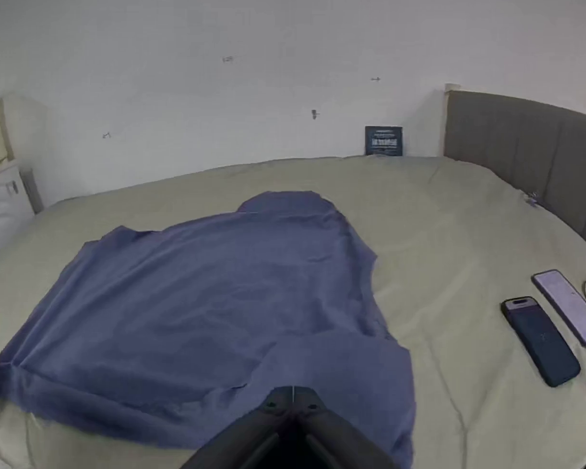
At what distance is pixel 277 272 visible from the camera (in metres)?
0.413

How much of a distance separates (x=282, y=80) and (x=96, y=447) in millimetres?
1233

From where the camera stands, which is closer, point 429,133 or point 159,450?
point 159,450

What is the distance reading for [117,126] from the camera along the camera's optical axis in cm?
107.2

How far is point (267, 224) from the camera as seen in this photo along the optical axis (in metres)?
0.536

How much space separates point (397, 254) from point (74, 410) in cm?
51.5

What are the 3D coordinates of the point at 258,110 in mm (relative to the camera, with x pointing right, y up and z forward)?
(-144, 532, 1095)

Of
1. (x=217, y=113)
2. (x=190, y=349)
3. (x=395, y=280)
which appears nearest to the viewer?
(x=190, y=349)

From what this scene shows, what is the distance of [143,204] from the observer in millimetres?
820

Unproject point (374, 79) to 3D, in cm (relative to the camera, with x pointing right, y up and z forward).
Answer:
(34.3, 67.9, 103.7)

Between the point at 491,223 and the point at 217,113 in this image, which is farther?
the point at 217,113

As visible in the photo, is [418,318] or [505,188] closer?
[418,318]

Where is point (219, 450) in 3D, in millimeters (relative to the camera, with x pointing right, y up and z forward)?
(-21, -59, 58)

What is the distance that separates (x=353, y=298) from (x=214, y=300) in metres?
0.196

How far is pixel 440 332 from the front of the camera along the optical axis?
0.291 metres

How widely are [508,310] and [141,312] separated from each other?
538 mm

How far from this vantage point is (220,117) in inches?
43.21

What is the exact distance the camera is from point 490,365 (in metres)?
0.237

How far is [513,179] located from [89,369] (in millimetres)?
1056

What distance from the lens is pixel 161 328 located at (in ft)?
1.079

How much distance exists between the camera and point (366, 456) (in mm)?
54

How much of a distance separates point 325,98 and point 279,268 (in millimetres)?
931

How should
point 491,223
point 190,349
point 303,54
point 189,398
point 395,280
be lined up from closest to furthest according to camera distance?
point 189,398, point 190,349, point 395,280, point 491,223, point 303,54
